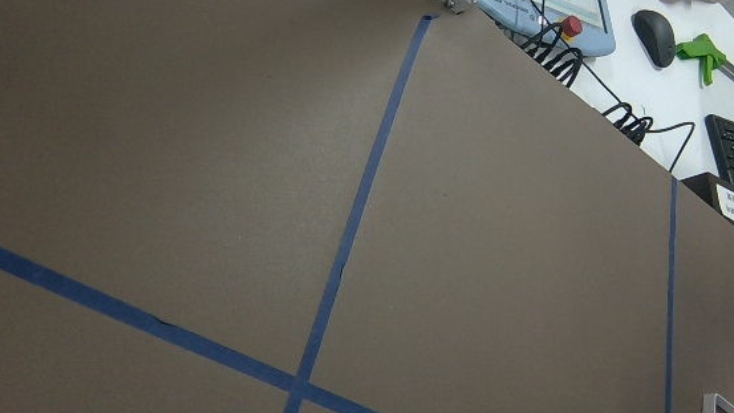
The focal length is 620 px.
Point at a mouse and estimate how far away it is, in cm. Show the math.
Position in the image: (653, 29)
Opposite edges: (643, 10), (671, 61)
Size in the image = √((671 − 643)² + (61 − 10)²) = 58 px
Actual size ≈ 10.2 cm
Distance = focal length × actual size ÷ size in the image = 620 × 10.2 ÷ 58 = 109.0 cm
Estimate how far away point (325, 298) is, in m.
0.424
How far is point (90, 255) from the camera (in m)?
0.344
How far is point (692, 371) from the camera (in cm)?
66.2
